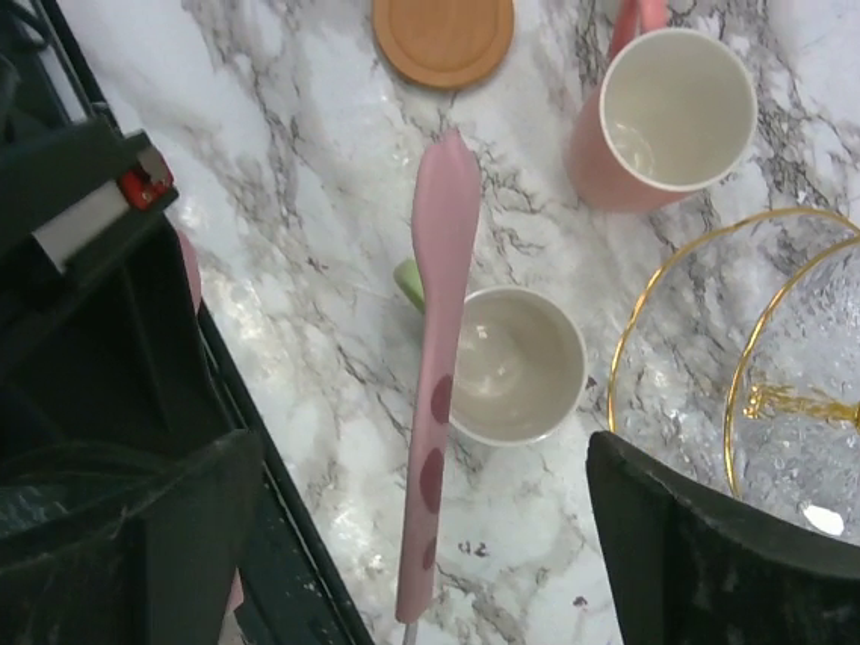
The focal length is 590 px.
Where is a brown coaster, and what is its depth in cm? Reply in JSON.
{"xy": [445, 44], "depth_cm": 37.3}
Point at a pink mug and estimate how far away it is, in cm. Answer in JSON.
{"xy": [665, 124], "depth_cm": 36.1}
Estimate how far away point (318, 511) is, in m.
0.396
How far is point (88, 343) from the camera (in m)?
0.131
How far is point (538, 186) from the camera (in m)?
0.395
